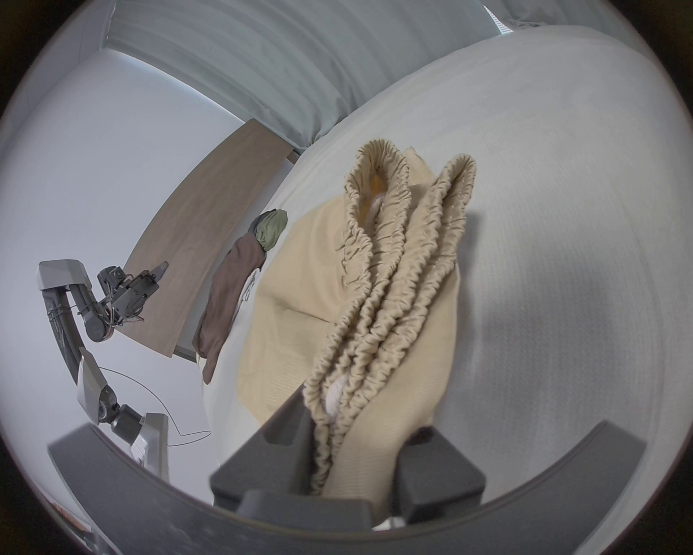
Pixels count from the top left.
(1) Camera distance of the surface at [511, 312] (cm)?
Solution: 6.9 cm
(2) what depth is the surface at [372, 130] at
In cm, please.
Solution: 35.3 cm
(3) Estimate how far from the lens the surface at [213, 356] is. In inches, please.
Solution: 14.8 in
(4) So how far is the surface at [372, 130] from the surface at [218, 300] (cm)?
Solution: 56.5 cm
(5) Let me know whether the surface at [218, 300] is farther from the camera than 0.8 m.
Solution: Nope
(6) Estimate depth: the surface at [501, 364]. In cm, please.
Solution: 6.3 cm
